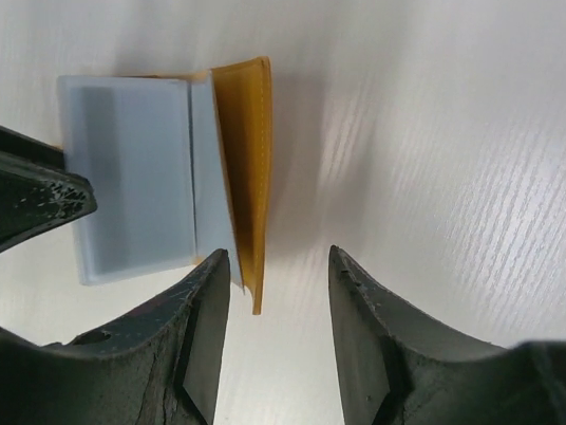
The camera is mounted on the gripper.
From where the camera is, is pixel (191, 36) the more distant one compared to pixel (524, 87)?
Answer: Yes.
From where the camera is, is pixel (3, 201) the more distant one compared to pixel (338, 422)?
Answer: No.
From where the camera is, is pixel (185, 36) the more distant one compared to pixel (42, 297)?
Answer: No.
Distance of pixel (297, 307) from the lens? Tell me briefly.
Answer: Estimated at 224 millimeters.
